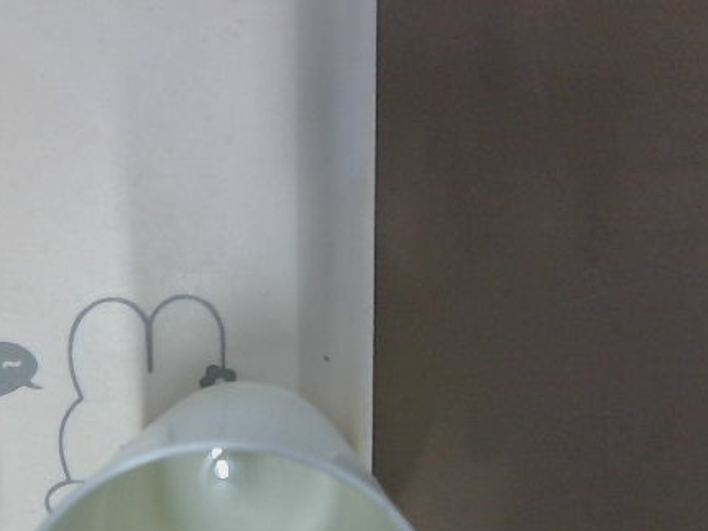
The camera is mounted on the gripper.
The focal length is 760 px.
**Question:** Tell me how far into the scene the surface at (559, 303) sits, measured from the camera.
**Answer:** 213 millimetres

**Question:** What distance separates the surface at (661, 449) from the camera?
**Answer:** 221 millimetres

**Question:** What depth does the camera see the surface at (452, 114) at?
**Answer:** 205 millimetres

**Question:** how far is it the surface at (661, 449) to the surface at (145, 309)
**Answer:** 150 millimetres

